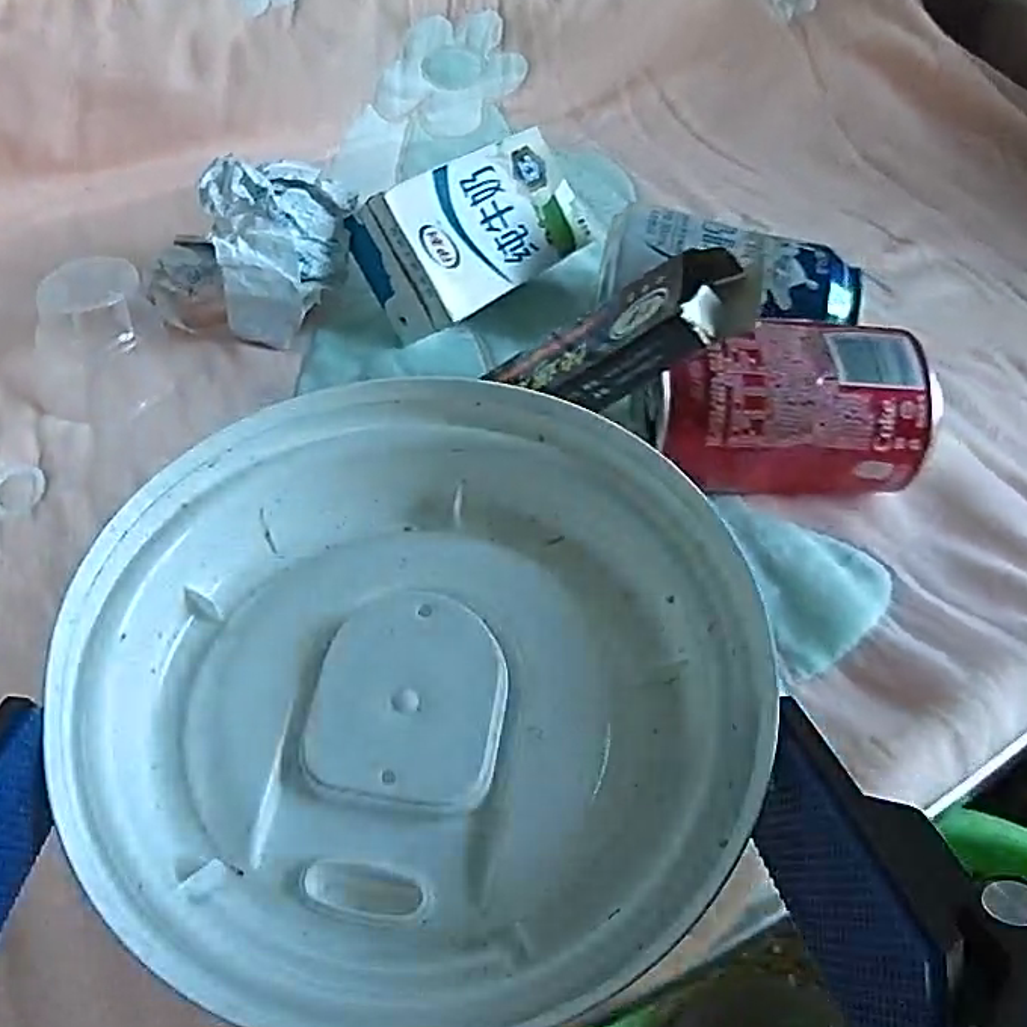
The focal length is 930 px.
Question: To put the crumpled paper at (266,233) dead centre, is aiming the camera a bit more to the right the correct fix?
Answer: No.

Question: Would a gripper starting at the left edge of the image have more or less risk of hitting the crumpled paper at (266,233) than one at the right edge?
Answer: More.

